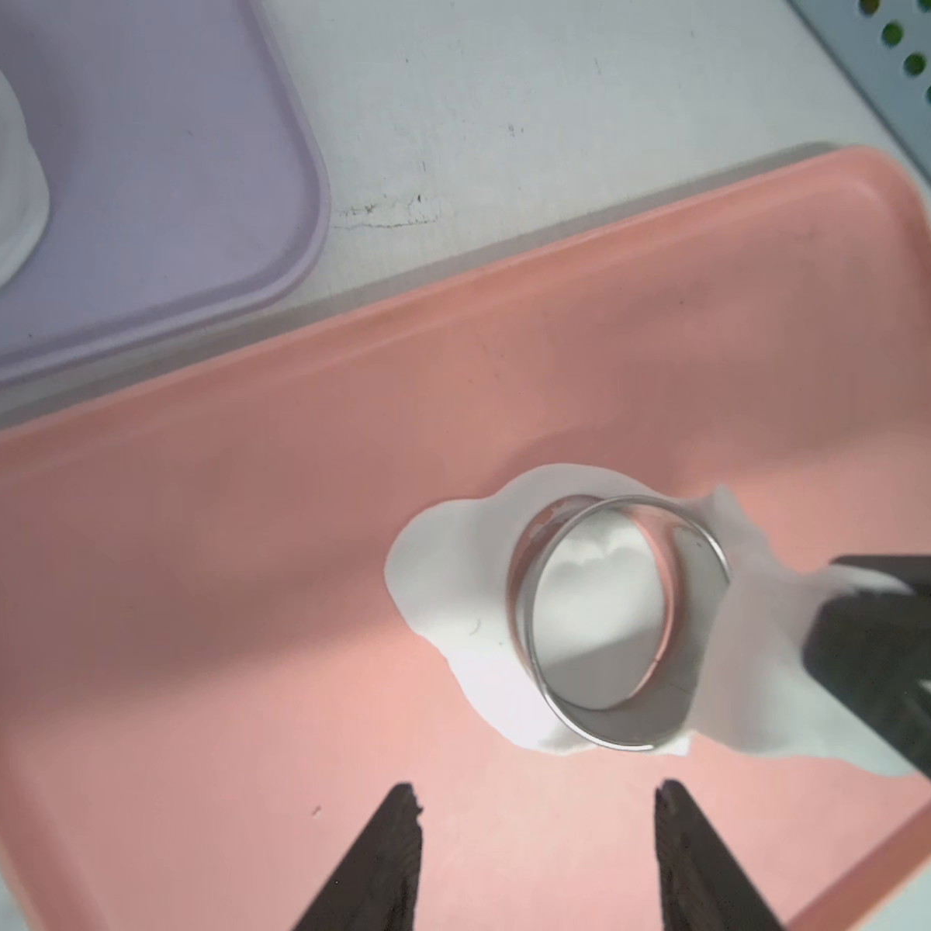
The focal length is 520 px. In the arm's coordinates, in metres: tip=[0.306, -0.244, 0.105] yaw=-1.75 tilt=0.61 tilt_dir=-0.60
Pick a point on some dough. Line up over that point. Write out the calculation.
Dough: pixel (448, 598)
Spot straight below the gripper: (428, 664)
Error right in the picture ≈ 0.006 m
Error up in the picture ≈ 0.020 m
Picture right, in the arm's axes = (cos(yaw), sin(yaw)) = (cos(-1.75), sin(-1.75)) = (-0.178, -0.984)
Picture up, in the arm's axes = (-sin(yaw), cos(yaw)) = (0.984, -0.178)
Move = error right × picture right + error up × picture up = 0.006 × (-0.178, -0.984) + 0.020 × (0.984, -0.178) = (0.019, -0.009) m
New position = tip + move = (0.306, -0.244) + (0.019, -0.009) = (0.325, -0.253) m
Length of the move = √(0.019² + (-0.009)²) = 0.021 m
Lined up before the move (within 0.02 m)? 0.021 ≥ 0.02, so no
